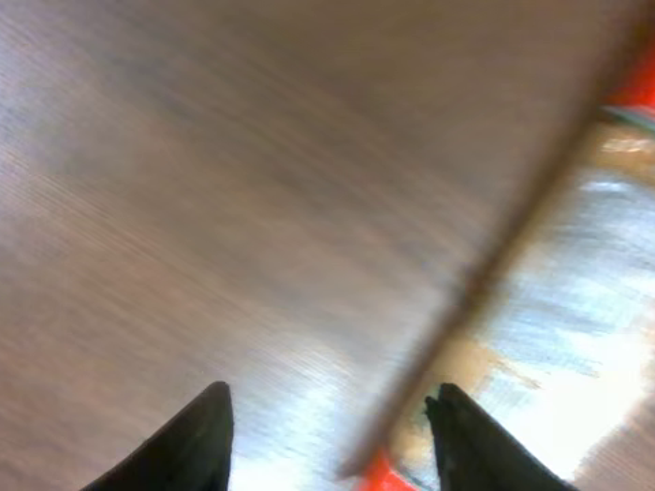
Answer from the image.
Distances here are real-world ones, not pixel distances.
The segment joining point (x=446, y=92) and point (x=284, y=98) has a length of 2.4 in.
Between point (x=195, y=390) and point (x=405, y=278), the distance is 4.9 in.
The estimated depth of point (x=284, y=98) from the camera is 6.5 in.
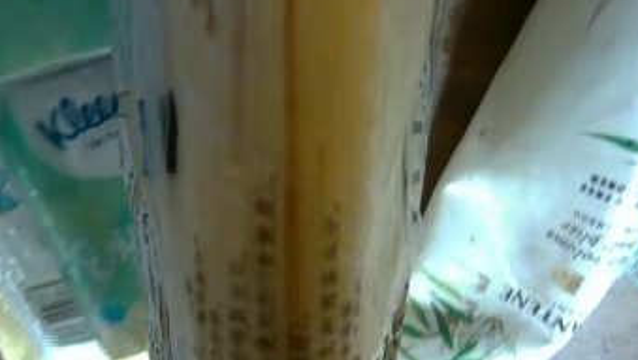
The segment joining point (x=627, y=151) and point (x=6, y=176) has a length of 6.2 in.
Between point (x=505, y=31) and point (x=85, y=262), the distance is 5.5 in.
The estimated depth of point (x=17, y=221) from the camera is 6.5 in.
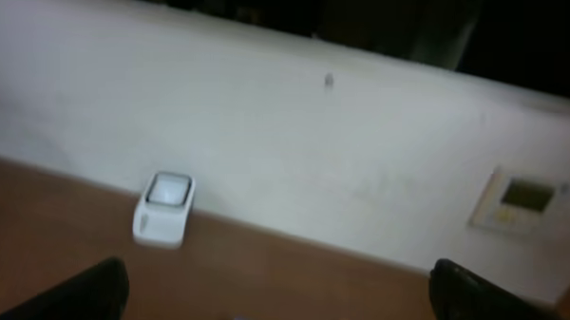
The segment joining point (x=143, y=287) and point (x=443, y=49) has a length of 24.3 in.
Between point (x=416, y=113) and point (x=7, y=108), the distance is 33.7 in.
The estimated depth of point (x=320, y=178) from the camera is 24.7 in.
